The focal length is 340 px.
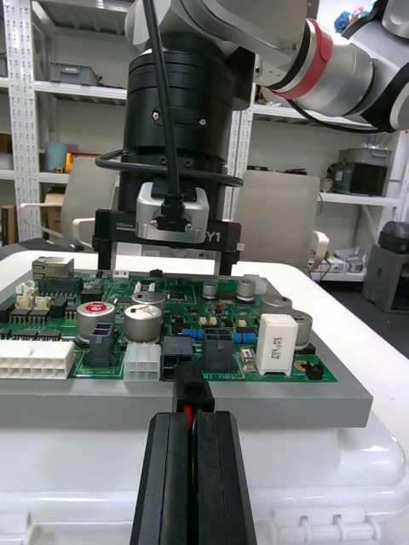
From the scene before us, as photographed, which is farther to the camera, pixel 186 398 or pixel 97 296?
pixel 97 296

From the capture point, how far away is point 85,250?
168.6 centimetres

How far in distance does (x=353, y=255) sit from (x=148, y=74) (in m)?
2.842

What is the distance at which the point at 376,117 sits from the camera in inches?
13.49

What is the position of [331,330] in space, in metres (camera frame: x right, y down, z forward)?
(0.207, 0.095, 0.529)

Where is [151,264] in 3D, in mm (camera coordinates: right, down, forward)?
(-118, -16, 786)

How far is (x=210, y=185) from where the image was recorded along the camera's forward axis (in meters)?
0.243

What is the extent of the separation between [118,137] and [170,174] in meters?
2.581

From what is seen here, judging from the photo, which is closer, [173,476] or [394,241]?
[173,476]

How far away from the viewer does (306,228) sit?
68.03 inches

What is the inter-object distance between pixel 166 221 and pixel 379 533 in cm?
17.1

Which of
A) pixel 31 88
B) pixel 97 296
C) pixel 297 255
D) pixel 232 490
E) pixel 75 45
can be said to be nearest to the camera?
pixel 232 490

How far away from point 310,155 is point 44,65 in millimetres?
2071

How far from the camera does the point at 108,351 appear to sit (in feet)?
0.479

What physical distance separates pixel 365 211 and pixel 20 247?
2.625 meters

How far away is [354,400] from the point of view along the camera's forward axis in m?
0.134

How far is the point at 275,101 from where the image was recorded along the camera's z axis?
236.3 cm

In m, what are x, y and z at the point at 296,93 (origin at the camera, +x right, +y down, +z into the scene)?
(0.093, -0.173, 0.322)

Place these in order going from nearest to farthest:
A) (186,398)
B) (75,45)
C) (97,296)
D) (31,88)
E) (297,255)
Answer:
1. (186,398)
2. (97,296)
3. (297,255)
4. (31,88)
5. (75,45)

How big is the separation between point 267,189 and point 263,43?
5.152 ft

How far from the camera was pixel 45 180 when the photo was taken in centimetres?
220.7

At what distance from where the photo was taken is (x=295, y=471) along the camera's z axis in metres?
0.143
